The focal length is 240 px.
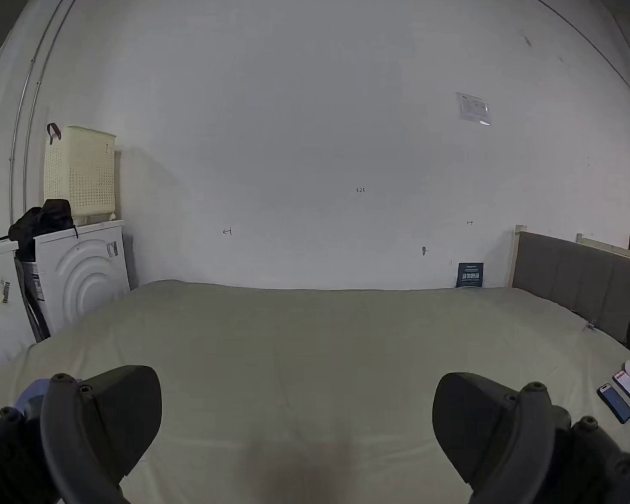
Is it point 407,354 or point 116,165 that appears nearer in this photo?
point 407,354

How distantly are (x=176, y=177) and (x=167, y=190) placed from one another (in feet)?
0.278

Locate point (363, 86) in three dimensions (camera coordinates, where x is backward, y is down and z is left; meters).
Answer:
(-1.000, -0.804, -0.244)

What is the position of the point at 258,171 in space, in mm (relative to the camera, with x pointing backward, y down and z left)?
(-1084, -378, 260)

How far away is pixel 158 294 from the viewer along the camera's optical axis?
0.945 m

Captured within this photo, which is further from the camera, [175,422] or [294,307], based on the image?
[294,307]

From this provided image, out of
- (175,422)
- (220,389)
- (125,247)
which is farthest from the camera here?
(125,247)

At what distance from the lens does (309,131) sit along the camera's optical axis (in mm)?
1046

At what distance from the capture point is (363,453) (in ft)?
0.976

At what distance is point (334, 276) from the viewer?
117.0 cm

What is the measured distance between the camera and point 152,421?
2.41 inches

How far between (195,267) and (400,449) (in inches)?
46.93

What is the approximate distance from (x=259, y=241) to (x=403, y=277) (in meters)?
0.737

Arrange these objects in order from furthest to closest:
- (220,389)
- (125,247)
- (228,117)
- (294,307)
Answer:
1. (125,247)
2. (228,117)
3. (294,307)
4. (220,389)

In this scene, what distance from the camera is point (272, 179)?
1090 mm

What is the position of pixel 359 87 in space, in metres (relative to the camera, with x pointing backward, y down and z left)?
(-1.001, -0.795, -0.227)

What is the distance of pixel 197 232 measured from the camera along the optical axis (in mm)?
1140

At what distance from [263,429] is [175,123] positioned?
1.367 metres

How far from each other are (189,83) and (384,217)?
1.237m

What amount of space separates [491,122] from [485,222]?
0.579 m

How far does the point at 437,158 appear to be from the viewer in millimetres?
1067

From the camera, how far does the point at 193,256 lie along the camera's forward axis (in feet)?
3.815
